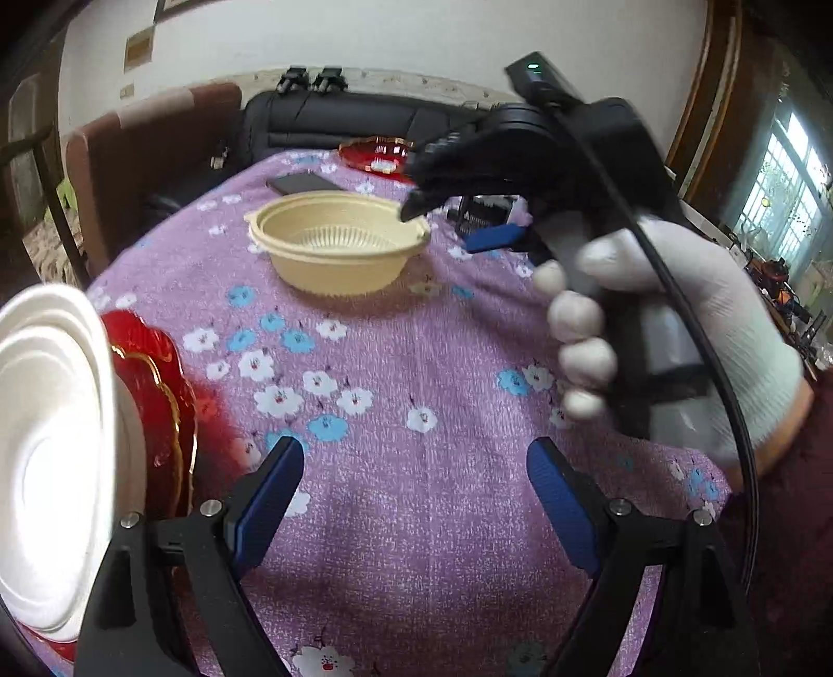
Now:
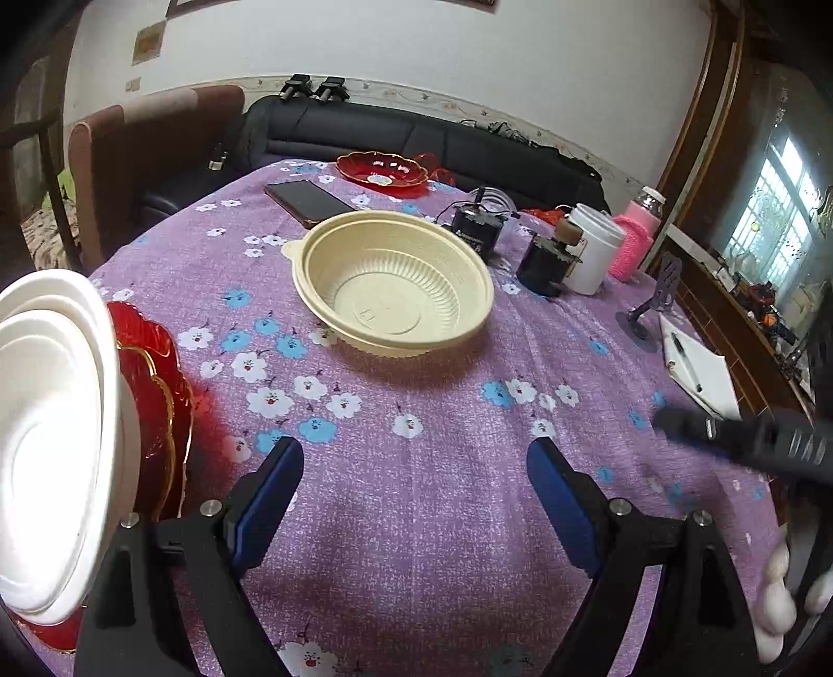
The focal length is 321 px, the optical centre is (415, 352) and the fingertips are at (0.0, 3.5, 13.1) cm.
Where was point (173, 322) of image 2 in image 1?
[178, 325]
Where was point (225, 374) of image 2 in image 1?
[232, 375]
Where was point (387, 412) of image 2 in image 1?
[399, 406]
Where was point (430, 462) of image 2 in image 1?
[446, 456]
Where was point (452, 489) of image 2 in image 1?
[469, 484]
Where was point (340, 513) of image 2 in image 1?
[354, 513]
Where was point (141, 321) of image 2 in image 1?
[142, 327]
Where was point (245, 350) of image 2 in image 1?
[251, 348]
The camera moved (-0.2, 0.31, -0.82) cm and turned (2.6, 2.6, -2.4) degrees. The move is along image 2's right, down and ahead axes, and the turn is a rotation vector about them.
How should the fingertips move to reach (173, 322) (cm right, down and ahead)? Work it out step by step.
In image 1: (178, 325)
Lens distortion: too large to triangulate
Estimated depth ≈ 19.4 cm
Right of the camera ≈ -18.7 cm
Down from the camera ≈ -2.3 cm
Offset = (right, down, depth) - fingertips = (-18.7, -2.3, 19.4) - (0.0, 3.5, 13.1) = (-18.7, -5.8, 6.3) cm
Would the fingertips close on that exact spot? no
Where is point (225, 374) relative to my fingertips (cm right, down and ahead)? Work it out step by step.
In image 1: (232, 375)
Lens distortion: too large to triangulate
Estimated depth ≈ 18.1 cm
Right of the camera ≈ -12.3 cm
Down from the camera ≈ 1.5 cm
Offset = (right, down, depth) - fingertips = (-12.3, 1.5, 18.1) - (0.0, 3.5, 13.1) = (-12.3, -2.0, 5.0) cm
Would the fingertips close on that exact spot? no
